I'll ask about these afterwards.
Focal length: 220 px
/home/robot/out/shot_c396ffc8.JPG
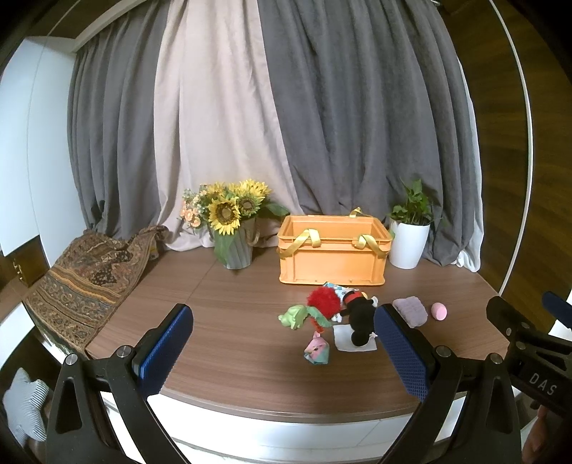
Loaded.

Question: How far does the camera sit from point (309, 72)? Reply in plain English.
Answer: It's roughly 52.1 centimetres from the lens.

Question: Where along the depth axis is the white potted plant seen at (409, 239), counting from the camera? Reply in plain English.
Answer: Its depth is about 57.2 centimetres.

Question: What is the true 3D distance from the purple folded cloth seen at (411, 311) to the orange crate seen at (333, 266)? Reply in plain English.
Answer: My estimate is 23.3 centimetres.

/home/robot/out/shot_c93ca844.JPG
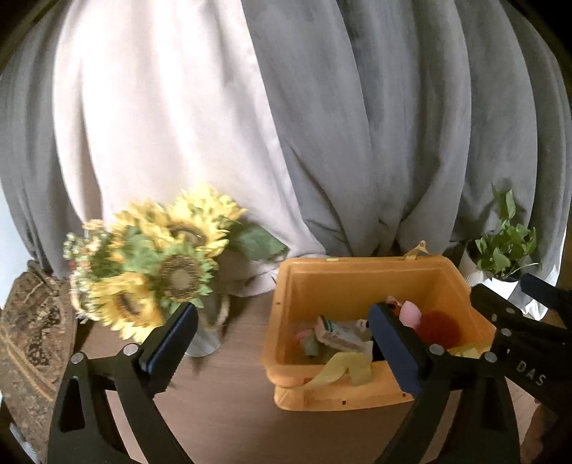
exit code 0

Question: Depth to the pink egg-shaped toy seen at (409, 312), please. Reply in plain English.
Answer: It's 27.2 centimetres away.

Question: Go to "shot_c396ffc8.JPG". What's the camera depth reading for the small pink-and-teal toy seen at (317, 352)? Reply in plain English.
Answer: About 33.5 centimetres from the camera.

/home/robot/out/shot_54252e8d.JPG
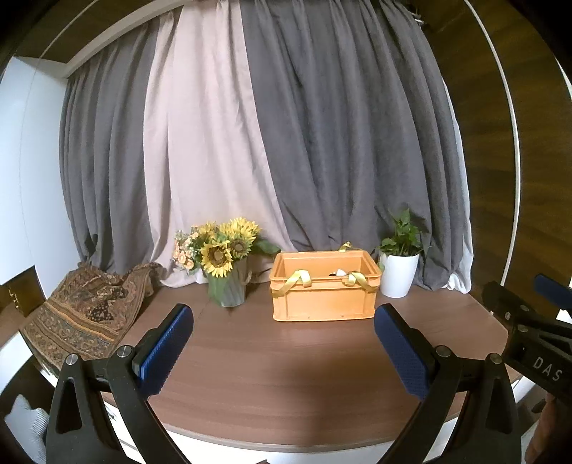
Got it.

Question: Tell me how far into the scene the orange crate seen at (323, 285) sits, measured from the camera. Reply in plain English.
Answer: Looks like 53.7 centimetres.

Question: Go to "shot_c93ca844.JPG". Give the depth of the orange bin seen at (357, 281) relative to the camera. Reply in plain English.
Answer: 32.6 centimetres, roughly.

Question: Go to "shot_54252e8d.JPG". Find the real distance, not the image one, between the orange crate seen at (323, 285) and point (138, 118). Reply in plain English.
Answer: About 89.0 centimetres apart.

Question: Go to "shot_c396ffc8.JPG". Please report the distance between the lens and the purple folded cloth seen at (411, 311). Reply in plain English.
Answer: That's 39.5 centimetres.

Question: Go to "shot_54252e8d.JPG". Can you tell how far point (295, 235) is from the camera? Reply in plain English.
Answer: I'd estimate 82.8 centimetres.

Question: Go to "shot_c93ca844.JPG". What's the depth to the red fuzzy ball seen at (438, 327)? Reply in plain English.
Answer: Roughly 23.5 centimetres from the viewpoint.

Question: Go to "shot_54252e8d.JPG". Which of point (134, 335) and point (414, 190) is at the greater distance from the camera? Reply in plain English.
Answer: Point (414, 190), by depth.

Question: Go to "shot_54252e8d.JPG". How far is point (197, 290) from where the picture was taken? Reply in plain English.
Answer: 78.7 centimetres or so.

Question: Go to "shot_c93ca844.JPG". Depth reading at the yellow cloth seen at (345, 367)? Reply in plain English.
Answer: Close to 17.0 centimetres.

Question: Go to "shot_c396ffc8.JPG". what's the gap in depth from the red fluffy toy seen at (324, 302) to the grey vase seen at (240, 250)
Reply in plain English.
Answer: About 22.0 centimetres.

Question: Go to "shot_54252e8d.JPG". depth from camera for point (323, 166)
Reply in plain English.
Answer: 66.4 centimetres from the camera.

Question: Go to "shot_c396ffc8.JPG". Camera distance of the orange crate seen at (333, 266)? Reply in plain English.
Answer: Depth: 55.5 centimetres.

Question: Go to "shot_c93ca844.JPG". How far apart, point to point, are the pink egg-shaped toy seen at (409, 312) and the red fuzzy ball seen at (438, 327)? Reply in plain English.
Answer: Looks like 5.3 centimetres.

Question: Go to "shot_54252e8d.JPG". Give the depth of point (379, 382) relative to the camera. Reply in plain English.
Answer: The depth is 35.0 centimetres.

